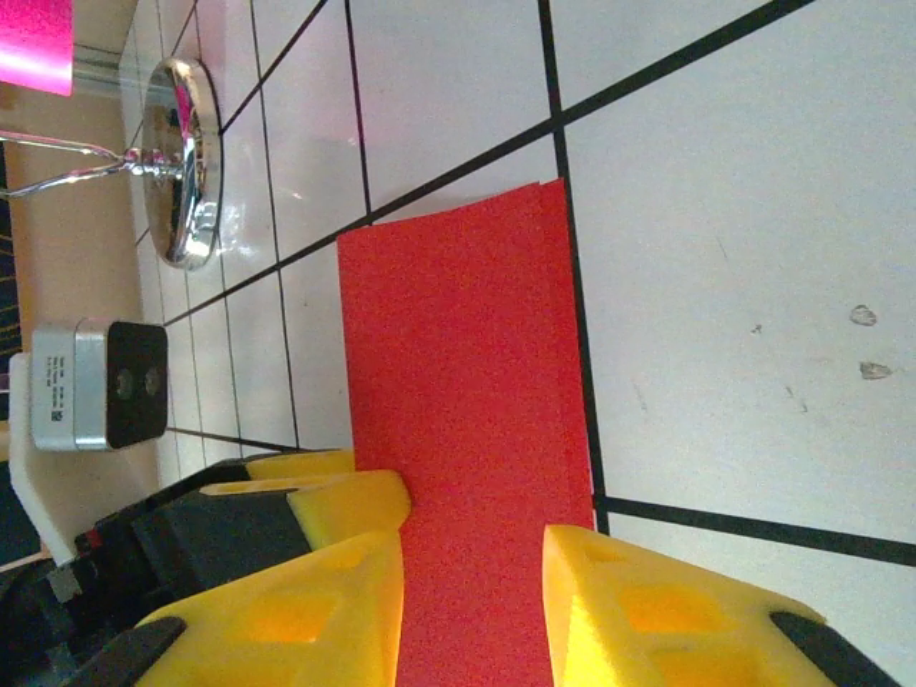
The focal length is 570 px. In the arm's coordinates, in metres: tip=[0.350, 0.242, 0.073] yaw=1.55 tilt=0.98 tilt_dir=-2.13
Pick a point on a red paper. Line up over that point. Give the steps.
Red paper: pixel (463, 344)
Spot straight below the gripper: (675, 490)
Error right in the image ≈ -0.068 m
Error up in the image ≈ 0.035 m
Image right, in the arm's axes = (cos(yaw), sin(yaw)) = (cos(1.55), sin(1.55)) = (0.021, 1.000)
Image up, in the arm's axes = (-sin(yaw), cos(yaw)) = (-1.000, 0.021)
Move = error right × image right + error up × image up = -0.068 × (0.021, 1.000) + 0.035 × (-1.000, 0.021) = (-0.036, -0.067) m
New position = tip + move = (0.350, 0.242) + (-0.036, -0.067) = (0.314, 0.175) m
Distance to move = √((-0.036)² + (-0.067)²) = 0.076 m
Already lined up (within 0.02 m)? 0.076 ≥ 0.02, so no
